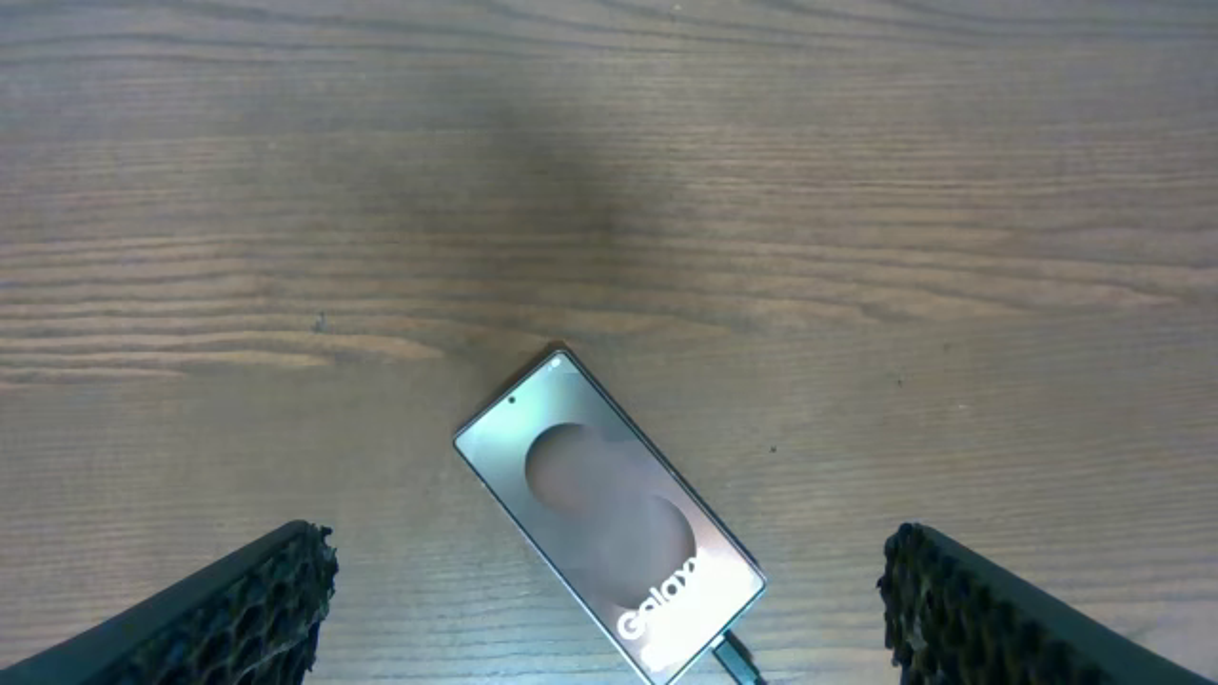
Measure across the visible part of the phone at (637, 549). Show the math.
True span ≈ 16.2 cm
Edge pixels: (501, 393), (715, 638)
Span in pixels = √((715 − 501)² + (638 − 393)²) = 325 px
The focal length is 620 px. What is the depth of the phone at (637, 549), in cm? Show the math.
Depth = focal length × true span ÷ span in pixels = 620 × 16.2 ÷ 325 = 30.9 cm
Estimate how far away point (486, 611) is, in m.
0.305
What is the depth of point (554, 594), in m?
0.310
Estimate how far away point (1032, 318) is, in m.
0.370
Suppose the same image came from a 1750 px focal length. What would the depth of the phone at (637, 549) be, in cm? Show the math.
Depth = focal length × true span ÷ span in pixels = 1750 × 16.2 ÷ 325 = 87.2 cm
